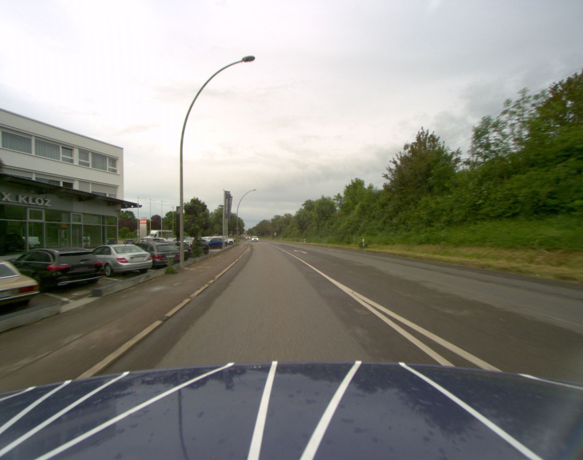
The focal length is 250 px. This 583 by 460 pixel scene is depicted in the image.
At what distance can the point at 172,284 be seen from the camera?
8341mm

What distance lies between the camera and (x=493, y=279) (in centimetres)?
864

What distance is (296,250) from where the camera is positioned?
85.5 ft

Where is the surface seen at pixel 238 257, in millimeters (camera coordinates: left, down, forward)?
(4237, 2184, 19234)

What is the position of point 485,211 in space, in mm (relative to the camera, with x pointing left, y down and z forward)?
(-10381, -950, 14124)

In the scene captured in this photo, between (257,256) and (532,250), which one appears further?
(257,256)

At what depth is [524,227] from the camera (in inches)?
462

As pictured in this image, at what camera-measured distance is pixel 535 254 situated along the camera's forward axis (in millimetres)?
10447

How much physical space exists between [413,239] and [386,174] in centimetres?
898

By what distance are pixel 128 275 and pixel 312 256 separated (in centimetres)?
1204

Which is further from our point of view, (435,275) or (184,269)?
(184,269)

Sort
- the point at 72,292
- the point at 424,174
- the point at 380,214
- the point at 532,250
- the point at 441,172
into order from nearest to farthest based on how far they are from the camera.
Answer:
the point at 72,292
the point at 532,250
the point at 441,172
the point at 424,174
the point at 380,214

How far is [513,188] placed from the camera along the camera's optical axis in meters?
12.7

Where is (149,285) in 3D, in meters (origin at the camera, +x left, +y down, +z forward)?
(4.88, 1.90, 8.08)

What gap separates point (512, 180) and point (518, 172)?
316cm

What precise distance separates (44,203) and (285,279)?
19.1 m

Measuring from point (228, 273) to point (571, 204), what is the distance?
1424 centimetres

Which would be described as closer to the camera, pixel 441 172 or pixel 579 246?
pixel 579 246

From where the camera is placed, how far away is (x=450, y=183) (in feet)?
61.0

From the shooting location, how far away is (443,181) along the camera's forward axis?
743 inches

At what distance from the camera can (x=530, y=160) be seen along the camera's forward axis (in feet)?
44.9

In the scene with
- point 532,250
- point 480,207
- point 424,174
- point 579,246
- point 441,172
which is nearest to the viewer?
point 579,246

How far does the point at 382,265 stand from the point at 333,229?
1123 inches
